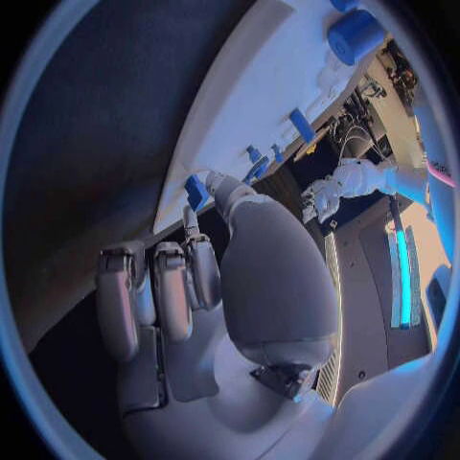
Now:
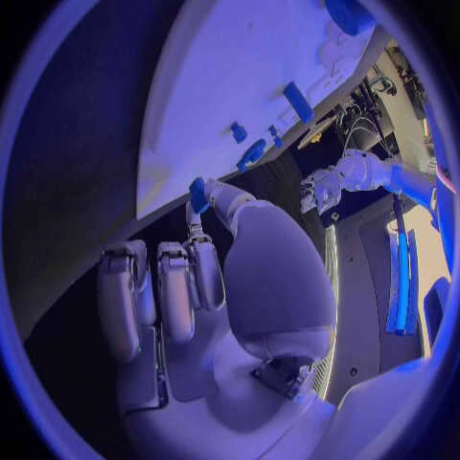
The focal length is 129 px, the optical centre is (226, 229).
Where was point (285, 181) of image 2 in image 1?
[283, 194]
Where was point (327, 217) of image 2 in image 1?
[327, 225]
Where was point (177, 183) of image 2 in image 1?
hidden
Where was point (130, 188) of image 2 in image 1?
[153, 203]
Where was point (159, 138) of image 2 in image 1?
[194, 159]
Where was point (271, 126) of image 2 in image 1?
[274, 145]
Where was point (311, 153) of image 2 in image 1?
[308, 165]
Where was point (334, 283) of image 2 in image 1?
[337, 290]
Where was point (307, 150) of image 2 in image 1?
[303, 162]
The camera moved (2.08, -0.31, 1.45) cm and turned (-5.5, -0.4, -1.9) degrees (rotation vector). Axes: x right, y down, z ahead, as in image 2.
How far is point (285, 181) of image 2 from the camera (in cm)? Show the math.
Same point in image 1: (283, 194)
Lens distortion: too large to triangulate
Estimated depth: about 150.3 cm
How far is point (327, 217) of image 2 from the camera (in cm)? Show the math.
Same point in image 1: (327, 225)
Lens distortion: too large to triangulate
Estimated depth: about 218.0 cm
